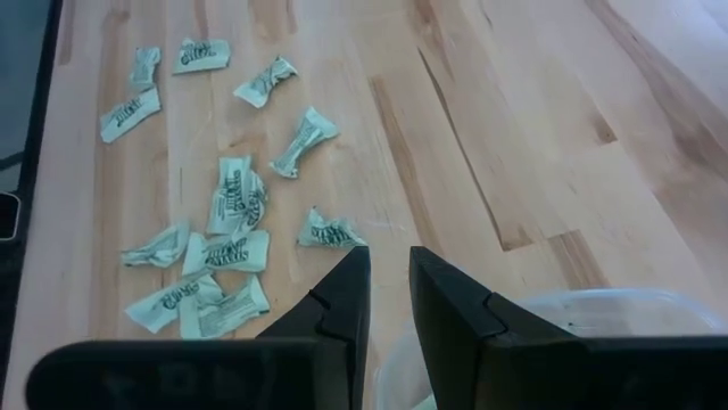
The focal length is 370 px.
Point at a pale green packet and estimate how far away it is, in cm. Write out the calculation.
Location: (316, 130)
Endpoints: (282, 175), (325, 118)
Size in pixels = √((325 - 282)² + (175 - 118)²) = 71 px
Physical size ≈ 5.1 cm
Depth = focal length × physical size / size in pixels = 370 × 5.1 / 71 = 26.6 cm
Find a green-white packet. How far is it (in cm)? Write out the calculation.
Location: (254, 91)
Endpoints: (246, 100), (290, 64)
Size in pixels = √((290 - 246)² + (100 - 64)²) = 57 px
Physical size ≈ 4.6 cm
Depth = focal length × physical size / size in pixels = 370 × 4.6 / 57 = 29.9 cm
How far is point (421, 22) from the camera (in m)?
0.290
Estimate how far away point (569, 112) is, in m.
0.234
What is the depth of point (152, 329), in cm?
22.4
